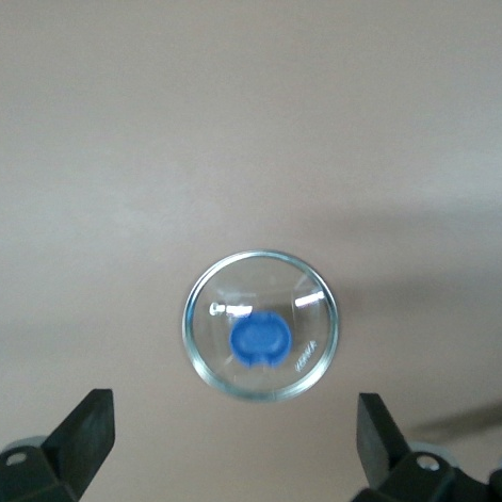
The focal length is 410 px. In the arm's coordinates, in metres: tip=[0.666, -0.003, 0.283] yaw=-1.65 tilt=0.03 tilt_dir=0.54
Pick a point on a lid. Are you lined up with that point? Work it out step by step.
Lid: at (260, 317)
Going straight down, the gripper lands at: (258, 301)
Error right in the image ≈ 0.003 m
Error up in the image ≈ -0.007 m
Image right, in the arm's axes = (cos(yaw), sin(yaw)) = (cos(-1.65), sin(-1.65)) = (-0.079, -0.997)
Image up, in the arm's axes = (-sin(yaw), cos(yaw)) = (0.997, -0.079)
Move = error right * image right + error up * image up = 0.003 * (-0.079, -0.997) + (-0.007) * (0.997, -0.079) = (-0.007, -0.002) m
Target = tip + move = (0.666, -0.003) + (-0.007, -0.002) = (0.659, -0.005) m
Length of the move = sqrt((-0.007)^2 + (-0.002)^2) = 0.007 m
Lined up (within 0.02 m)? 0.007 < 0.02, so yes
